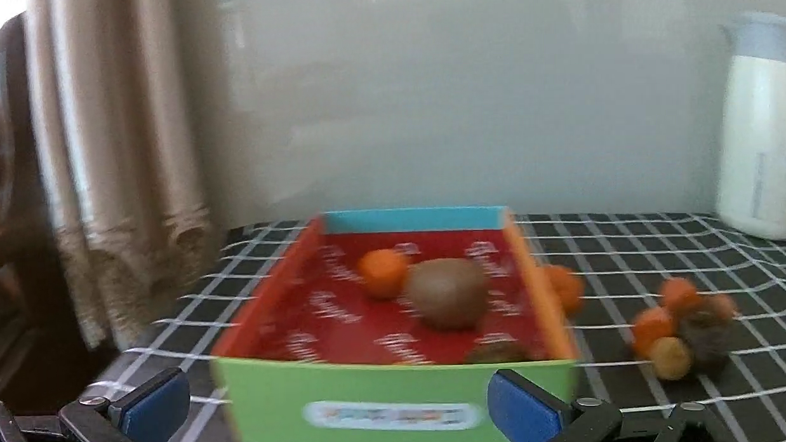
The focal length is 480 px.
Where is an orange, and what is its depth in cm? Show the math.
Location: (381, 268)
Opposite edges: (383, 249), (383, 299)
Size in the image = 299 - 249 = 50 px
Real size ~ 4.0 cm
Depth = focal length * real size / size in the image = 480 * 4.0 / 50 = 38.4 cm
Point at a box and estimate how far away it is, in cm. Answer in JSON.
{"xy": [321, 369], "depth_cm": 20.3}
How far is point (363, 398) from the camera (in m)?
0.21
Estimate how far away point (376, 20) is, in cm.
54.5
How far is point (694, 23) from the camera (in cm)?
43.4
